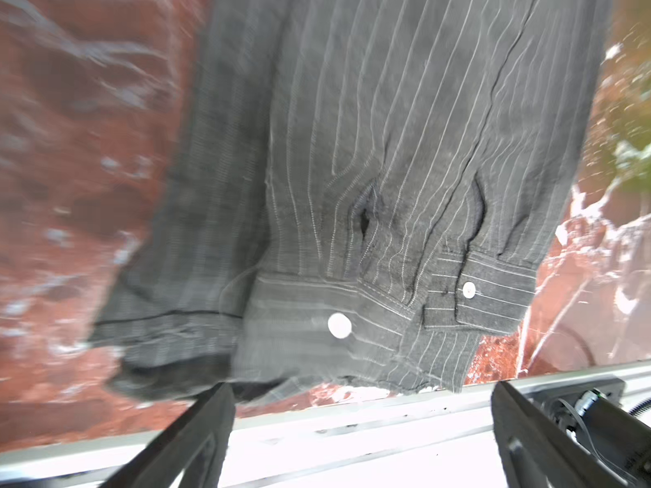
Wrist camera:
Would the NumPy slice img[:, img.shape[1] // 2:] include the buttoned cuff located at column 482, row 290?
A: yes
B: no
A: yes
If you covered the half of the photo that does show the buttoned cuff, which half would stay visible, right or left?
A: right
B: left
B: left
